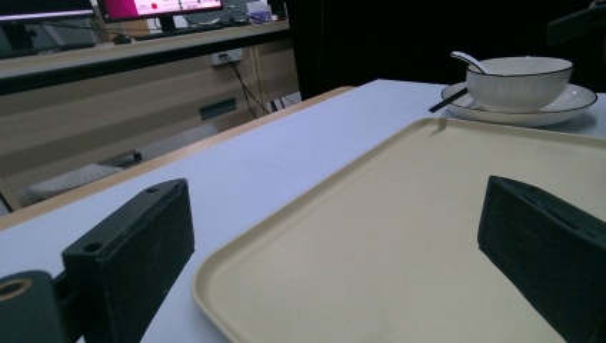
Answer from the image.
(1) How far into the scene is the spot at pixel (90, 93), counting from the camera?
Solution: 46.5 inches
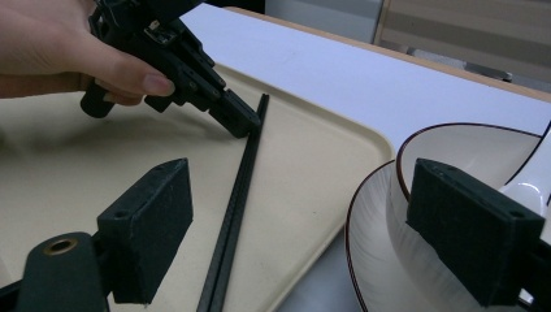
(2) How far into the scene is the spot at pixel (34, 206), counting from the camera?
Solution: 7.4 inches
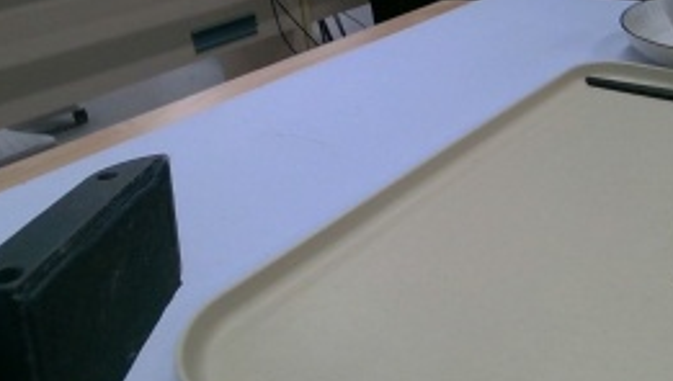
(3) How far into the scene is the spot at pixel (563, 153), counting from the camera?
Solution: 13.0 inches
